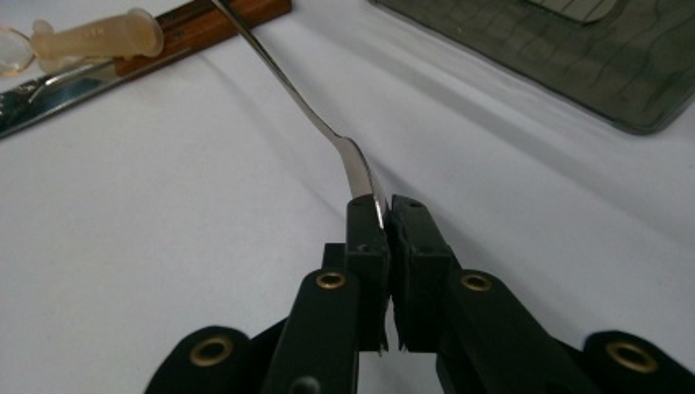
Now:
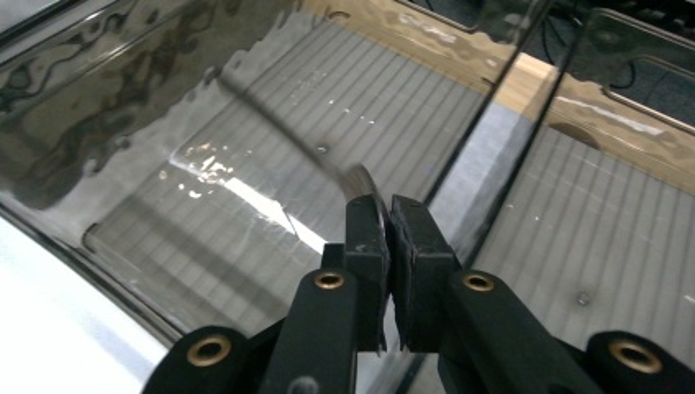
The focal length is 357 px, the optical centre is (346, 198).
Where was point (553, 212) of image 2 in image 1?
out of view
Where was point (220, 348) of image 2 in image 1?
on the gripper
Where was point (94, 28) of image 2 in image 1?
out of view
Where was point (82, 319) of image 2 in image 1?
out of view
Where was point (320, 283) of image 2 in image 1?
on the gripper
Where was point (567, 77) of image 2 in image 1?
out of view
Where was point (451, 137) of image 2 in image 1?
out of view
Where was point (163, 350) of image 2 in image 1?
out of view
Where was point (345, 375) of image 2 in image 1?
on the gripper
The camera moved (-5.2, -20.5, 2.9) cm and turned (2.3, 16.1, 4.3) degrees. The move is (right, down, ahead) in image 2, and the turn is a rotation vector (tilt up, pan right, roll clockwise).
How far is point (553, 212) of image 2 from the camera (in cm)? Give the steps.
Same point in image 1: out of view, so can't triangulate
Estimated depth: about 21.9 cm
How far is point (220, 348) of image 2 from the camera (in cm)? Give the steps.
Same point in image 1: it moves with the camera, so can't triangulate
Estimated depth: about 5.9 cm
